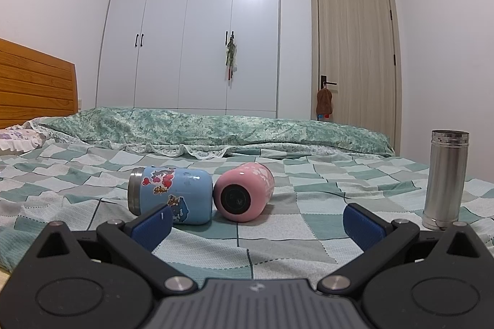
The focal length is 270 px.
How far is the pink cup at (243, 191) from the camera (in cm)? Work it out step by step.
True size ≈ 8.0 cm
Opposite edges: (233, 169), (256, 217)
Apparent size = √((256 − 233)² + (217 − 169)²) = 53 px
Depth = focal length × true size / apparent size = 270 × 8.0 / 53 = 40.8 cm
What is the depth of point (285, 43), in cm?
231.8
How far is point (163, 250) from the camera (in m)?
0.263
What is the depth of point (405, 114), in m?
2.365
